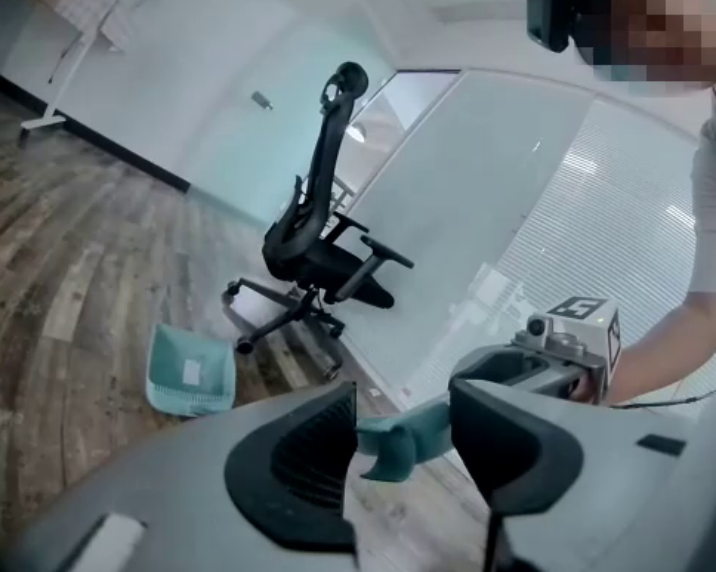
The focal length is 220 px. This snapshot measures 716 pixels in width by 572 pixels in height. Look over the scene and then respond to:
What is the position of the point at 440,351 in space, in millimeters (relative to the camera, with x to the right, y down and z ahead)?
(408, 338, 1062)

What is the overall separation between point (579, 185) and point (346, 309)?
1.574 metres

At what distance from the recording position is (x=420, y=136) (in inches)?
57.08

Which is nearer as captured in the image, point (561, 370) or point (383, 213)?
point (561, 370)

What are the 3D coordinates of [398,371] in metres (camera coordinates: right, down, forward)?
(0.211, 0.474, 1.172)

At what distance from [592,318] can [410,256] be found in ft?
3.848

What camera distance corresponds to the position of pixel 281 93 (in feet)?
5.227

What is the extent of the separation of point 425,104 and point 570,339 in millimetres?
2397

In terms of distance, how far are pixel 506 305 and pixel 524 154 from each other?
929 millimetres

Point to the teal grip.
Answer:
(403, 438)

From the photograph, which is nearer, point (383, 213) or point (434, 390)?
point (434, 390)

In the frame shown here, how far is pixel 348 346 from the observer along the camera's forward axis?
4.517 ft

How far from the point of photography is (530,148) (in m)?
0.941

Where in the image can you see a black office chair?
(314, 254)

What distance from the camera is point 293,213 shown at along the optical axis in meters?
0.860

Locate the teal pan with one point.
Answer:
(190, 373)

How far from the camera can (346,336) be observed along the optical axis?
1416mm

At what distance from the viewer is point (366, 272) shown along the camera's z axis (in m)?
0.839

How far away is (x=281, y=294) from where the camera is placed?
1132mm

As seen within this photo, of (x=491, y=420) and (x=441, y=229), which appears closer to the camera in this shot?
(x=491, y=420)
